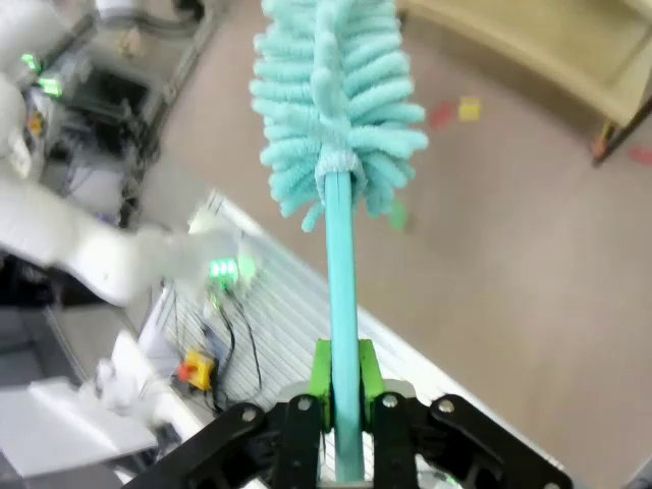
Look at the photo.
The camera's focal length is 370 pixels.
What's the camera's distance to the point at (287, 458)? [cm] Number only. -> 8
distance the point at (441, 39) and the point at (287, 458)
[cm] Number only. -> 69
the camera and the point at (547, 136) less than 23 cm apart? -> nope
